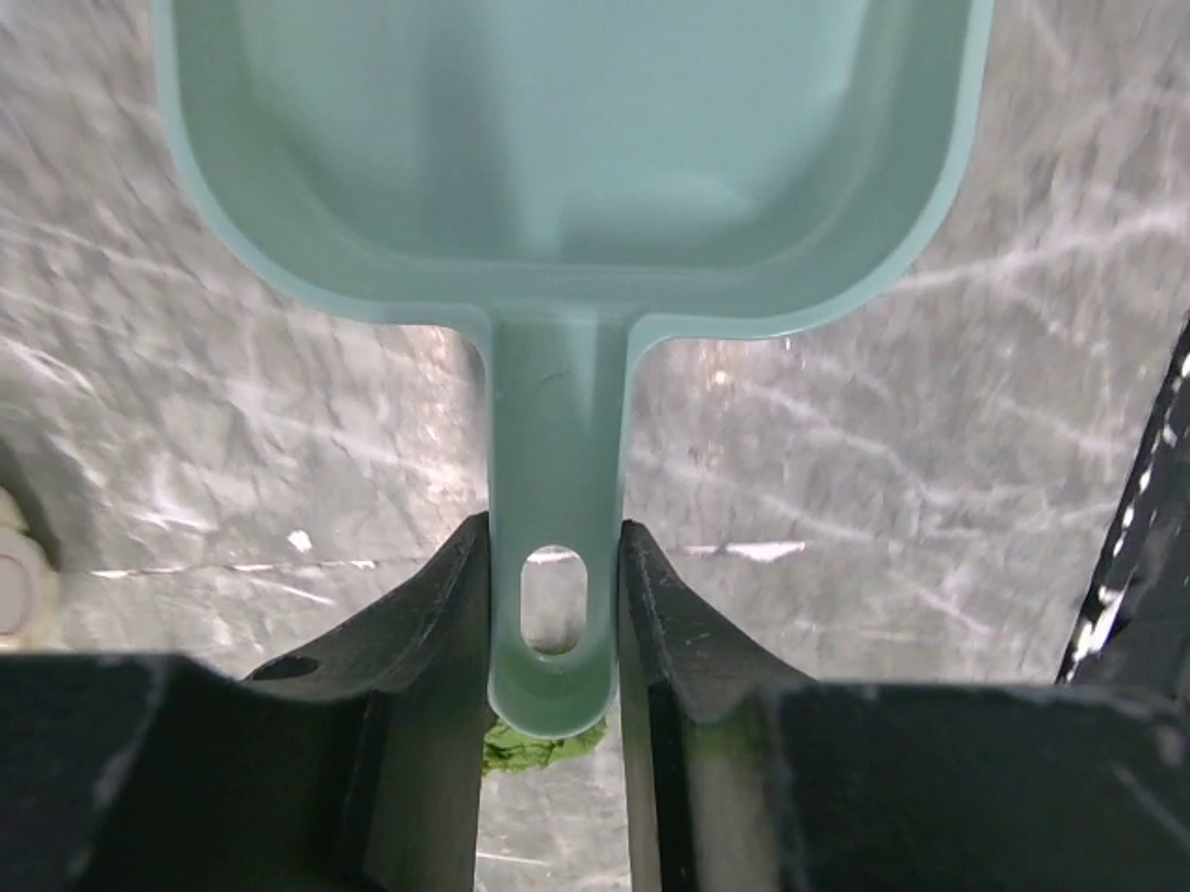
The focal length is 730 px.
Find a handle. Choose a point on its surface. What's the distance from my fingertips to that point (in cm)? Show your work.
Where the fingertips would meet: pixel (563, 537), depth ≈ 14.9 cm
Handle: pixel (555, 370), depth ≈ 12.9 cm
Ahead = object depth − fingertip depth = 12.9 − 14.9 = -2.0 cm
Right of the fingertips ≈ -0.1 cm
Down from the fingertips ≈ -3.2 cm
Total distance = √(ahead² + right² + down²) = √((-2.0)² + (-0.1)² + (-3.2)²) = 3.8 cm
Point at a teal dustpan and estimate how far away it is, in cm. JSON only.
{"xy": [571, 184], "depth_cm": 14.6}
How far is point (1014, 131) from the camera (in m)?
0.180
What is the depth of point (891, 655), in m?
0.250
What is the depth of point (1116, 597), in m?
0.247
